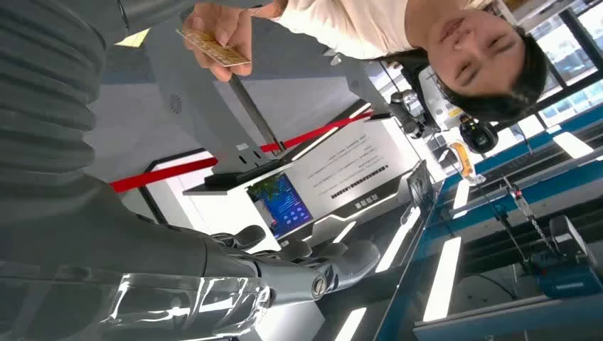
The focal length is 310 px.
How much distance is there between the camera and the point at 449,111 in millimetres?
1789

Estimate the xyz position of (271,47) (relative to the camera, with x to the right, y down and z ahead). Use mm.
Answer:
(-251, -1132, 2717)

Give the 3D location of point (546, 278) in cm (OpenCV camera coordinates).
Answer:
(137.2, 58.3, 168.9)

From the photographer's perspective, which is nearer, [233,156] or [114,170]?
[233,156]

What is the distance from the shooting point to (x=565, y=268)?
164.5cm

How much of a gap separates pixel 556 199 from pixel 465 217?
43.30 inches

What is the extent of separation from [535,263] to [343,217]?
6403mm

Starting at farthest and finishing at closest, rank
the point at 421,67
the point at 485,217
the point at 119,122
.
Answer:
the point at 485,217 > the point at 119,122 > the point at 421,67

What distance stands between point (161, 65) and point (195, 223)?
2.31 meters

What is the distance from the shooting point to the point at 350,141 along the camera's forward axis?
25.677 feet

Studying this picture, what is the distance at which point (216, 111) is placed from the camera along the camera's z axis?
1.47 metres

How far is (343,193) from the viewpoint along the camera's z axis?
26.725ft

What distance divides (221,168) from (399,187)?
6.61 metres

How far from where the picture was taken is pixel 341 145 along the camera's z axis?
7938mm

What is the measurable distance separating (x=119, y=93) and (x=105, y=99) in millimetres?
98

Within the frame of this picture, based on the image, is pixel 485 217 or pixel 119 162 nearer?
pixel 119 162

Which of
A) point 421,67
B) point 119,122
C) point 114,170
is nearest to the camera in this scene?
point 421,67

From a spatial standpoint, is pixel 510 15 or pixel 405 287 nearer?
pixel 510 15

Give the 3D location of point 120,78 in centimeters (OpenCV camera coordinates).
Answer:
(-116.2, -62.1, 196.6)

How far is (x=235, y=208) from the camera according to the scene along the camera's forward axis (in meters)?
3.89

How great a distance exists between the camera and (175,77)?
1.43 meters

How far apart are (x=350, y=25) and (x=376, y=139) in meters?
7.06

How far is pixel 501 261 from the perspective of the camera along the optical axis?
306.6 centimetres
